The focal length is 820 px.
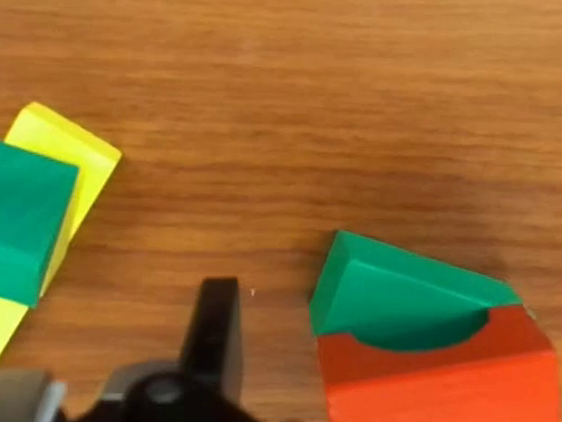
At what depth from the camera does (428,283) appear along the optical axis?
22.9cm

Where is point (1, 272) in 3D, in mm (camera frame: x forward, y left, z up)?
(197, 65, -15)

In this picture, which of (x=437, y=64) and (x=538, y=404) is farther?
(x=437, y=64)

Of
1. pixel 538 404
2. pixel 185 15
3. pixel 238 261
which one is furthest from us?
pixel 238 261

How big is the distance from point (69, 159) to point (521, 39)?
136 mm

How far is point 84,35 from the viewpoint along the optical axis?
23.9 centimetres

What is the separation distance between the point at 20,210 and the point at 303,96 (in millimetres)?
90

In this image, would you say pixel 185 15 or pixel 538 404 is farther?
pixel 185 15

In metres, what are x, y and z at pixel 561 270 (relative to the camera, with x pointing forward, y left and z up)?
(0.261, -0.091, -0.019)

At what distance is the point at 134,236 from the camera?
0.255 m

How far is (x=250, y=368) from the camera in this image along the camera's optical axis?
0.874 ft

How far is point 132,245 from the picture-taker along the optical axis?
10.05 inches

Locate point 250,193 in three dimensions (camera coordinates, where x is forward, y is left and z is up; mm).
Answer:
(252, 9, 5)

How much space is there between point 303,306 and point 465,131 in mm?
75

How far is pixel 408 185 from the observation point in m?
0.252

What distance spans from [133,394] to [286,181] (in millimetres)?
144

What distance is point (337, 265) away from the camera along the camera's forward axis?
0.240 metres

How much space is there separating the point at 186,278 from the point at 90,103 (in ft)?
0.199

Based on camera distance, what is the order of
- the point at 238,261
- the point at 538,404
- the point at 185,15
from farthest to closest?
the point at 238,261 → the point at 185,15 → the point at 538,404

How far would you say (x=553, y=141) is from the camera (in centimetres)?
24.9

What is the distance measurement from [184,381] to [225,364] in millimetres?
14

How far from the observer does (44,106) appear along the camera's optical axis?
0.244 m

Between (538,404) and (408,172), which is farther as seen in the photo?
(408,172)
